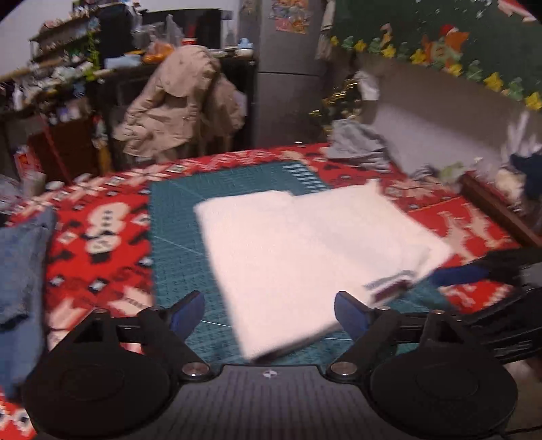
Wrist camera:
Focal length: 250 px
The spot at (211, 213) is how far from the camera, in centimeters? 29.5
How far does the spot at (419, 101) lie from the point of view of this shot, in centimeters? 102.9
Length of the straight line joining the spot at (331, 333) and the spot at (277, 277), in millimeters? 73
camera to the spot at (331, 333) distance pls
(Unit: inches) 8.2
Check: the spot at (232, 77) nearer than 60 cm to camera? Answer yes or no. No
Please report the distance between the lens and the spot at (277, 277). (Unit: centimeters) 22.9
